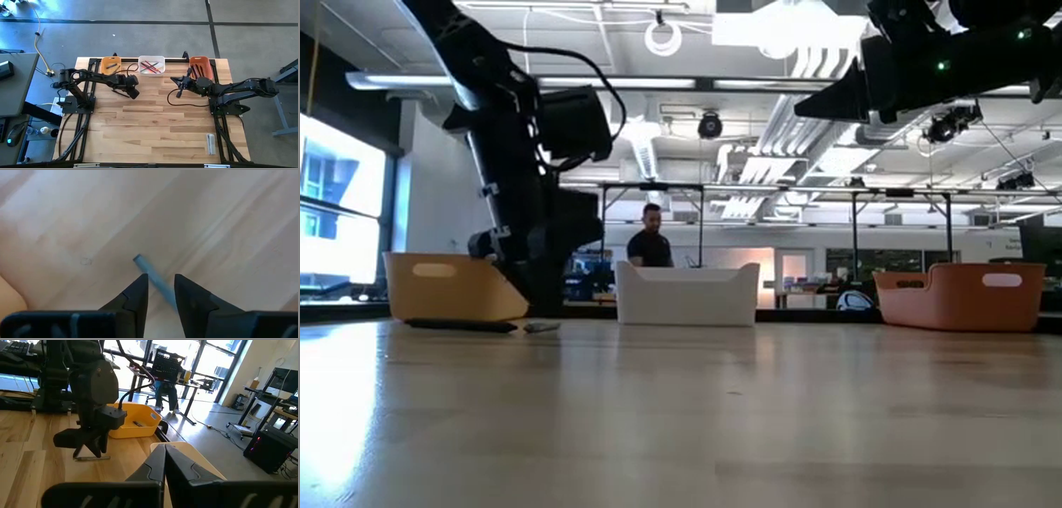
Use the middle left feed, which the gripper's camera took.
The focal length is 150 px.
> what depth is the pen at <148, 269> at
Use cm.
Around 12.5 cm
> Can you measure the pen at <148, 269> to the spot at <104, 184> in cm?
Around 8.1 cm
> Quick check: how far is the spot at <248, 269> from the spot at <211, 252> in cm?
Around 3.3 cm
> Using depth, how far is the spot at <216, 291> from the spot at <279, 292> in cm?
Around 5.1 cm
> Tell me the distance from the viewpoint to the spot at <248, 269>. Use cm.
Around 12.2 cm
